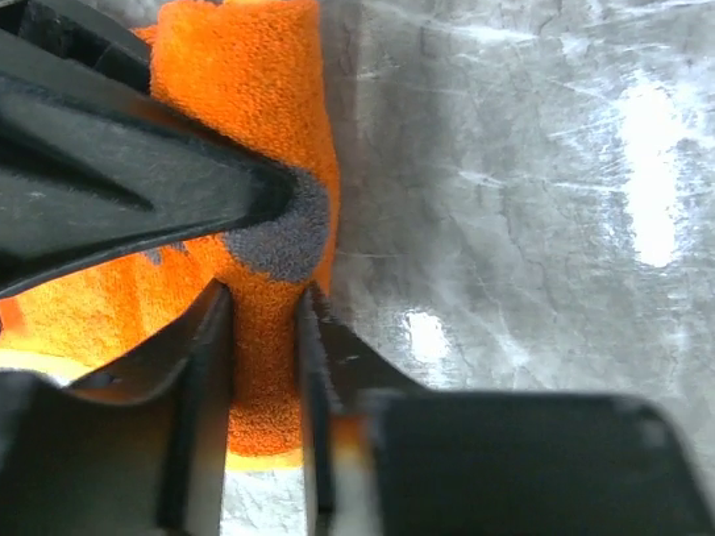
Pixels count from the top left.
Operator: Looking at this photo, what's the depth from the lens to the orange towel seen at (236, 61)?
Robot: 116 millimetres
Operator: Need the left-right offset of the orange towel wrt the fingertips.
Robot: left by 7 millimetres
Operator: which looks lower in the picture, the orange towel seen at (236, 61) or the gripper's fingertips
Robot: the gripper's fingertips
